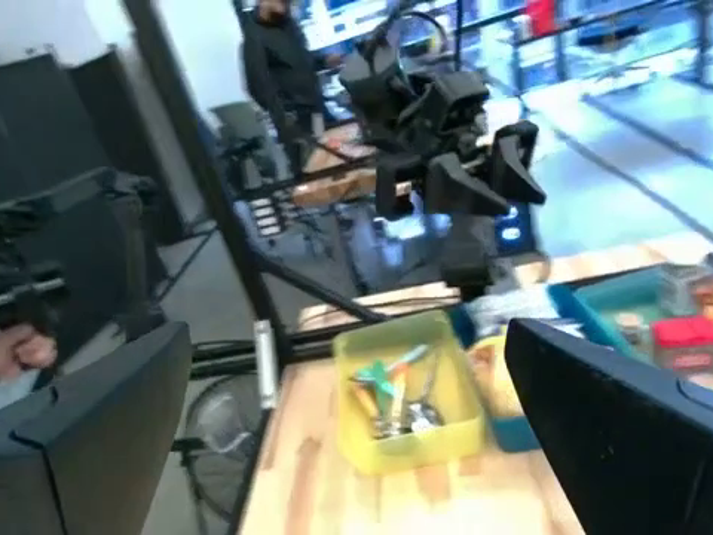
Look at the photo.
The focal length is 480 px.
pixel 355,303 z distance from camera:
84.9 cm
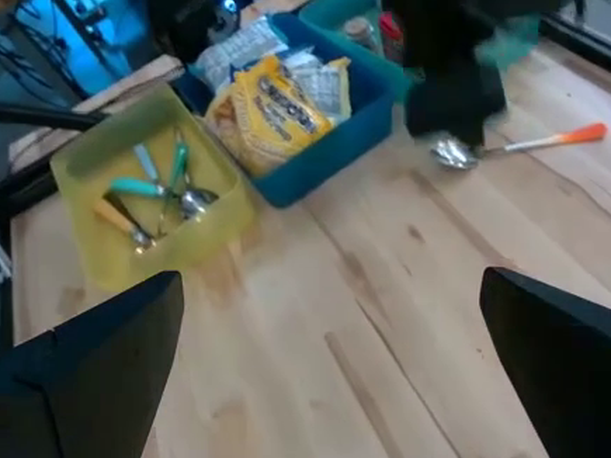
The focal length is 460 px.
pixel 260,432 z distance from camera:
39.2 cm
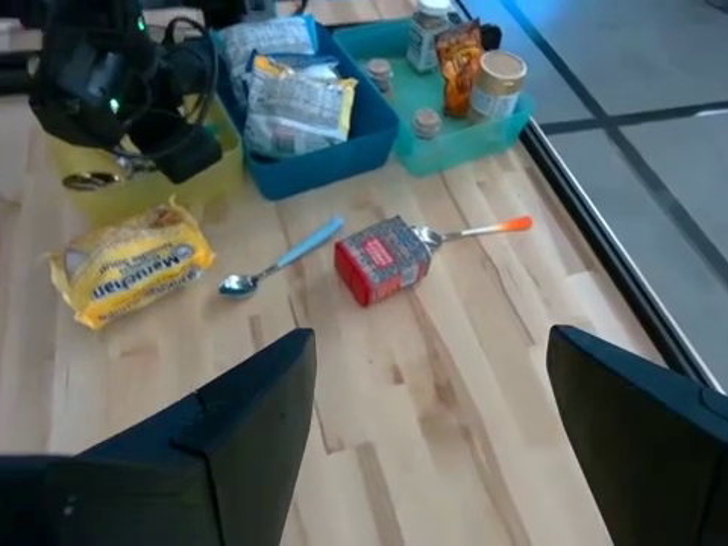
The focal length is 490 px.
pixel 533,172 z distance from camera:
64.9 cm
